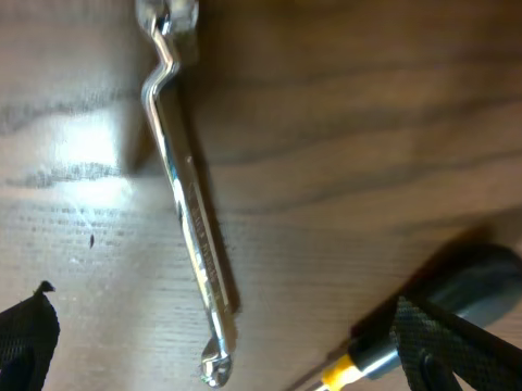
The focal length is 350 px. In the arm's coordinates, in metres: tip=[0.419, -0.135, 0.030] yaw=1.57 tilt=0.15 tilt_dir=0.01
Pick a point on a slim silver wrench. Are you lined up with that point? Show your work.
Slim silver wrench: pixel (194, 229)
Spot straight below the gripper: (222, 228)
Offset right in the picture ≈ -0.009 m
Offset up in the picture ≈ 0.004 m
Picture right, in the arm's axes = (cos(yaw), sin(yaw)) = (cos(1.57), sin(1.57)) = (0.001, 1.000)
Picture up, in the arm's axes = (-sin(yaw), cos(yaw)) = (-1.000, 0.001)
Move = offset right × picture right + offset up × picture up = -0.009 × (0.001, 1.000) + 0.004 × (-1.000, 0.001) = (-0.004, -0.009) m
New position = tip + move = (0.419, -0.135) + (-0.004, -0.009) = (0.415, -0.144) m
Length of the move = √((-0.004)² + (-0.009)²) = 0.010 m
Lined up (within 0.02 m)? 0.010 < 0.02, so yes
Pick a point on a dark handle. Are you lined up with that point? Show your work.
Dark handle: pixel (470, 285)
Spot straight below the gripper: (222, 228)
Offset right in the picture ≈ 0.087 m
Offset up in the picture ≈ -0.013 m
Picture right, in the arm's axes = (cos(yaw), sin(yaw)) = (cos(1.57), sin(1.57)) = (0.001, 1.000)
Picture up, in the arm's axes = (-sin(yaw), cos(yaw)) = (-1.000, 0.001)
Move = offset right × picture right + offset up × picture up = 0.087 × (0.001, 1.000) + (-0.013) × (-1.000, 0.001) = (0.013, 0.087) m
New position = tip + move = (0.419, -0.135) + (0.013, 0.087) = (0.432, -0.048) m
Length of the move = √(0.013² + 0.087²) = 0.088 m
Lined up (within 0.02 m)? 0.088 ≥ 0.02, so no
